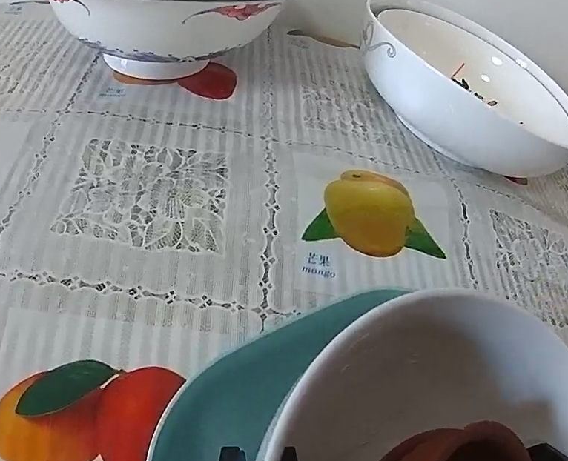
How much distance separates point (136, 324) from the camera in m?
0.176

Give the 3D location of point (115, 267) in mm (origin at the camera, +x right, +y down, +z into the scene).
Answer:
(-73, 14, 189)

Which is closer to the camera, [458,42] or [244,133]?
[244,133]

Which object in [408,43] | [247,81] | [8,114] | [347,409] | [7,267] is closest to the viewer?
[347,409]

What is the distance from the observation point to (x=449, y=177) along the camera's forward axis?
30.6cm

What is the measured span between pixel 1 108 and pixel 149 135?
0.328 ft

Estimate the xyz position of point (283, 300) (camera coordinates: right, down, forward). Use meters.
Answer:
(0.000, 0.031, 0.203)

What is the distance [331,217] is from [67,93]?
182 millimetres

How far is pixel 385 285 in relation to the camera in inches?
8.91

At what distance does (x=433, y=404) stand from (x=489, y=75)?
0.357 metres

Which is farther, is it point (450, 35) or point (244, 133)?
point (450, 35)

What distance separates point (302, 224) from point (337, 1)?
0.268 m

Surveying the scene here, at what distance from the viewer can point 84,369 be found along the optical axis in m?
0.158

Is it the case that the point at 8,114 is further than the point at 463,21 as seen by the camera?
No

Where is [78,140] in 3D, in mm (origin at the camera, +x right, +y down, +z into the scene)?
(-111, -55, 234)

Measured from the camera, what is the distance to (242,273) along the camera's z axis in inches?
8.07

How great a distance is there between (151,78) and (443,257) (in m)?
0.216

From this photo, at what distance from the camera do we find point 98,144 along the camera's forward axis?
236 mm

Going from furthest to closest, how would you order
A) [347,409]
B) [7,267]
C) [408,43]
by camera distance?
[408,43] → [7,267] → [347,409]

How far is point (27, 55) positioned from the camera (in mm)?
281

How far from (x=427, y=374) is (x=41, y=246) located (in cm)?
16.8

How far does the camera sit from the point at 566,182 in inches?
14.97

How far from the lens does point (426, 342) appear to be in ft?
0.401
